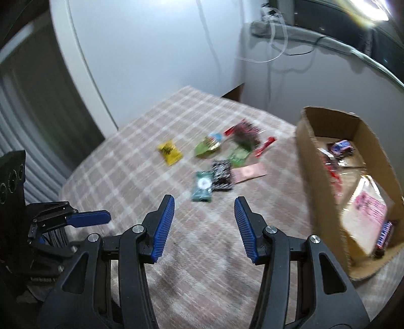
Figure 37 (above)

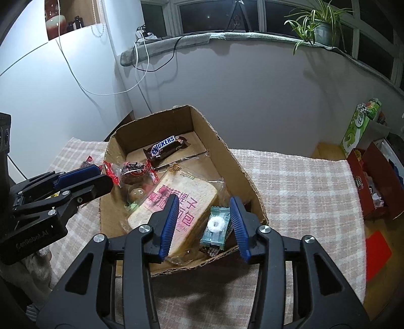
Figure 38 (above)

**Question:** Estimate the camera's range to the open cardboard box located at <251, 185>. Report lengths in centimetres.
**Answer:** 15.6 cm

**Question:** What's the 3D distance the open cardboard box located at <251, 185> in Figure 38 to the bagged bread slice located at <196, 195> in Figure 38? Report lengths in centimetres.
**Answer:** 6.3 cm

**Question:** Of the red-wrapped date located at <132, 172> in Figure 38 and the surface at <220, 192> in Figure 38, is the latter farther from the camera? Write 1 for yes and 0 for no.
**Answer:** 0

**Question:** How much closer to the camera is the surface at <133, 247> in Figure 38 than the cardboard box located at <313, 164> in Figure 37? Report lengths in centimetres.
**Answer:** 11.1 cm

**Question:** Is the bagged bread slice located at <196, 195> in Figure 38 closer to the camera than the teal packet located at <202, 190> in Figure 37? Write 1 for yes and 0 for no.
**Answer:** 1

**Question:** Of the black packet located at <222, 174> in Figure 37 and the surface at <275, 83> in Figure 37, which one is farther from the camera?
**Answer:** The surface at <275, 83> in Figure 37

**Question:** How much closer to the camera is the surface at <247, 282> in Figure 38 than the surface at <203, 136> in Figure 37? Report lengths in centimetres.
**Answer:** 14.8 cm

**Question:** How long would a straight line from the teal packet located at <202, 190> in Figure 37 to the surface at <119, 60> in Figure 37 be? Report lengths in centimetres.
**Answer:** 33.5 cm

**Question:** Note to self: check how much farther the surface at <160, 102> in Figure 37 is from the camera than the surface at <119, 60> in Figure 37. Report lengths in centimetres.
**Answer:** 12.1 cm

